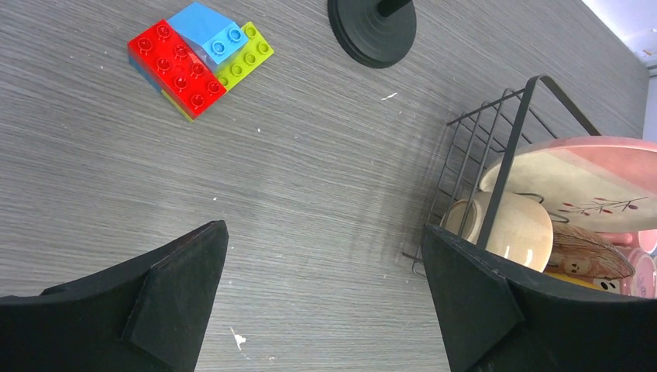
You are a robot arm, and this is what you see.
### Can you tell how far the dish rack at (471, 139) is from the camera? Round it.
approximately 15in

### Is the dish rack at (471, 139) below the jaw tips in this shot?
no

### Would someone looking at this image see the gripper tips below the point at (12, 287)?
no

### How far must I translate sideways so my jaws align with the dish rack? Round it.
7in right

